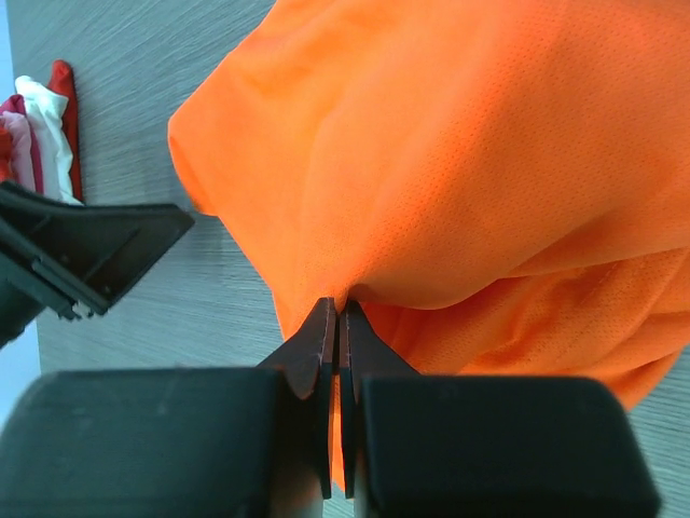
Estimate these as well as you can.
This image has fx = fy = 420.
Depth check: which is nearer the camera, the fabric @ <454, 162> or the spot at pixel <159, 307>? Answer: The fabric @ <454, 162>.
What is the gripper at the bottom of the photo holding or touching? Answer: The orange cloth.
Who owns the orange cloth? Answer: Can't tell from the photo.
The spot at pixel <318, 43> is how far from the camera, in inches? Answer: 8.3 in.
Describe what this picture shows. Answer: A black gripper is over a piece of bright orange cloth on a grey surface, with another black gripper and some folded cloths in red, white and pink at the left.
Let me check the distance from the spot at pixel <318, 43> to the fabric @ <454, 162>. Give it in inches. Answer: 5.1 in.
